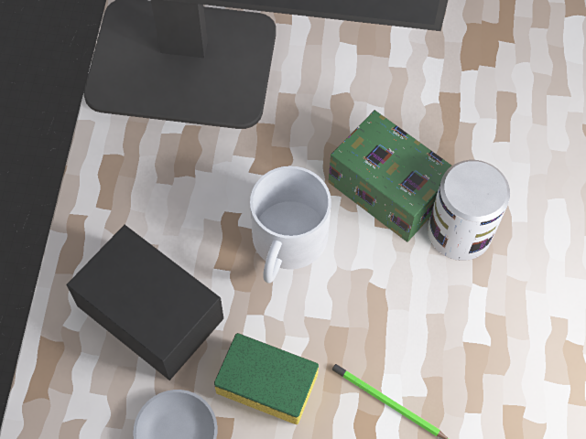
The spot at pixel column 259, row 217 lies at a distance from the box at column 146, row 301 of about 18.2 cm.
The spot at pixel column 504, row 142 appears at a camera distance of 121.9 cm.
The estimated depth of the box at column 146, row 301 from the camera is 105.6 cm.
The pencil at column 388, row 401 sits 107.1 cm from the camera.
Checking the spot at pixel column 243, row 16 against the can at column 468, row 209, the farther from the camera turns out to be the spot at pixel column 243, row 16.
